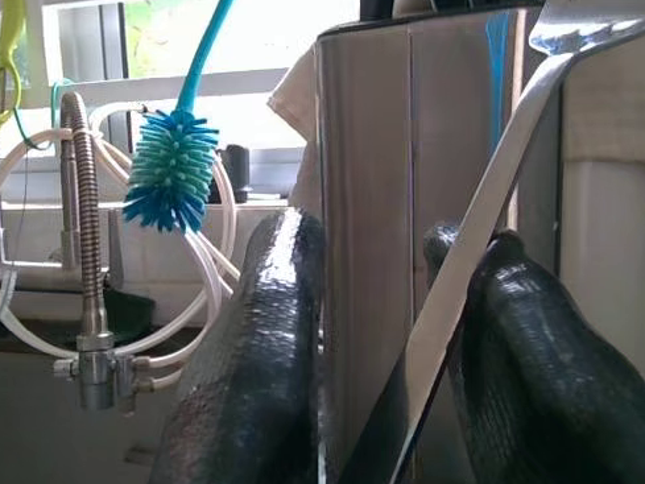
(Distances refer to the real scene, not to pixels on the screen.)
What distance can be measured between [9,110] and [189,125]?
0.934 ft

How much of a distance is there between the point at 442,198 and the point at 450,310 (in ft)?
0.48

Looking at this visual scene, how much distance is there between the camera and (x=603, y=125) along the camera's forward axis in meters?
0.30

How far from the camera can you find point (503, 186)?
0.10 metres

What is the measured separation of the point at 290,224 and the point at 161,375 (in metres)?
0.32

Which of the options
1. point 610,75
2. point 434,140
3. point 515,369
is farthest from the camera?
point 610,75

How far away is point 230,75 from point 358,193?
1.087 ft

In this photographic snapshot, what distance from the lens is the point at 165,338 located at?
487 millimetres

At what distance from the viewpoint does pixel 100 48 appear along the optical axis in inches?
23.41

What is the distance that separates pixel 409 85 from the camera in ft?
0.72

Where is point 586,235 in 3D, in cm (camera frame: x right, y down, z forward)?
(15.5, -0.4, 31.4)

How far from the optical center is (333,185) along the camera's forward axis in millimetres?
251

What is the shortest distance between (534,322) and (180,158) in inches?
12.60

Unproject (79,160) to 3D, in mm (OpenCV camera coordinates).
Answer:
(-178, -60, 375)

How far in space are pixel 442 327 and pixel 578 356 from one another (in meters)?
0.02

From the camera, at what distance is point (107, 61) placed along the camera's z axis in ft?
1.96

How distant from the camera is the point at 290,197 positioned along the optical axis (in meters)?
0.34

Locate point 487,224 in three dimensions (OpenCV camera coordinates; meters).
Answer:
(0.028, -0.003, 0.091)

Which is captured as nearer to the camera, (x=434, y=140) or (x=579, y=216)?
(x=434, y=140)

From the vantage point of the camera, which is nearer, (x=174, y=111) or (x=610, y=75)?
(x=610, y=75)

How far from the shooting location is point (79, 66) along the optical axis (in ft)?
1.95

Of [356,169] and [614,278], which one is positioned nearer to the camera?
[356,169]

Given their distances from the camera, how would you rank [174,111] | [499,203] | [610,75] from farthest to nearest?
[174,111]
[610,75]
[499,203]
